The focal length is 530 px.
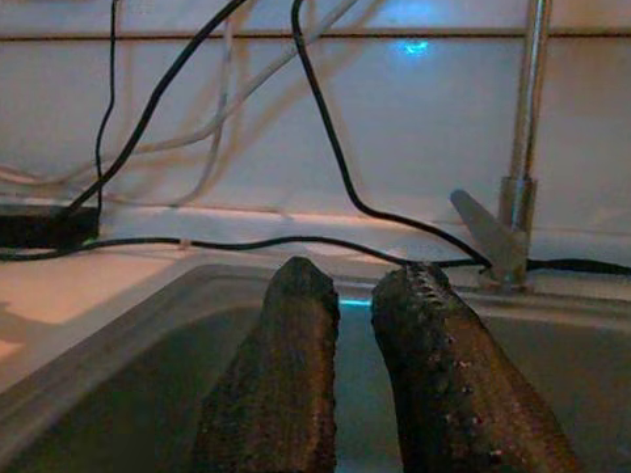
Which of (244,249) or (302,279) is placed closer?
(302,279)

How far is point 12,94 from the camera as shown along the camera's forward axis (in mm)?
530

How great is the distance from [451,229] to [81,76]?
0.377m

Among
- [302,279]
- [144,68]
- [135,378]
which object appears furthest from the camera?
[144,68]

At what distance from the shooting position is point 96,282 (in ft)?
1.392

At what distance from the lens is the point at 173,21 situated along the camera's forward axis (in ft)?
1.529

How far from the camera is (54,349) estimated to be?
1.034 feet

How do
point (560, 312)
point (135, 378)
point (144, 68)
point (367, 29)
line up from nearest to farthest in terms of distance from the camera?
point (135, 378), point (560, 312), point (367, 29), point (144, 68)

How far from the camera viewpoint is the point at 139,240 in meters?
0.506

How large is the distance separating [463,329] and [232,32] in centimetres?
43.2

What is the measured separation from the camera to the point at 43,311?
0.370m

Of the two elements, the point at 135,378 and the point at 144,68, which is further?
the point at 144,68

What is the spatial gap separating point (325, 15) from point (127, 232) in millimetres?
283

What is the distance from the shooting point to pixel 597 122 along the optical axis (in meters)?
0.418

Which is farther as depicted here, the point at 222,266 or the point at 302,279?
the point at 222,266

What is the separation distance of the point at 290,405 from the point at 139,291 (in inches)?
14.59

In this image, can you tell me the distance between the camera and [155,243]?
1.659ft

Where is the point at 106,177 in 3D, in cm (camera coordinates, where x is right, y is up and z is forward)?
(-18.4, 5.2, 46.3)

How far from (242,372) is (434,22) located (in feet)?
1.347

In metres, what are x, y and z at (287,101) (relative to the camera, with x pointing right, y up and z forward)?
(-0.025, 0.119, 0.465)

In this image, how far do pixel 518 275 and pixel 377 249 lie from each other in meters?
0.125

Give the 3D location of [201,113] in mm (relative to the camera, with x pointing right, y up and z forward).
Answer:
(-105, 114, 485)

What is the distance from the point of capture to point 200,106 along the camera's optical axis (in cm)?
48.4
